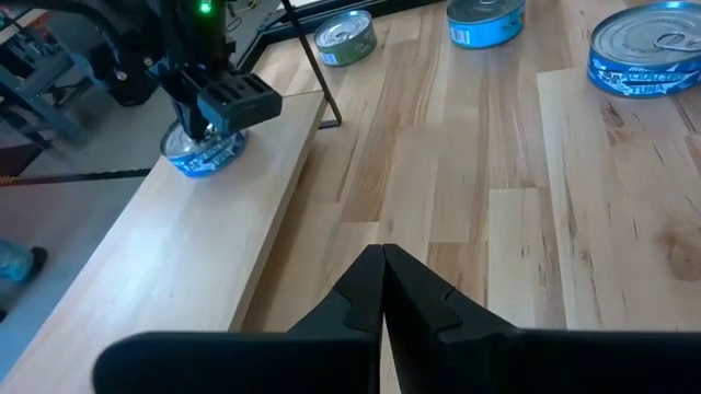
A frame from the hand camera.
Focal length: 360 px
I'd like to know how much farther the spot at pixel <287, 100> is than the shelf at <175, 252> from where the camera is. The extra depth of the spot at pixel <287, 100> over the shelf at <175, 252> is 3.6 inches.
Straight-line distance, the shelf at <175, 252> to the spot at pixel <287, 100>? The distance of the shelf at <175, 252> from the spot at pixel <287, 100> is about 7.8 inches.
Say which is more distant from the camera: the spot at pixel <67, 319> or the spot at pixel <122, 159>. Of the spot at pixel <67, 319> and the spot at pixel <122, 159>, the camera is farther from the spot at pixel <122, 159>.
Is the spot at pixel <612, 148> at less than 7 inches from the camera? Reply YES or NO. NO.
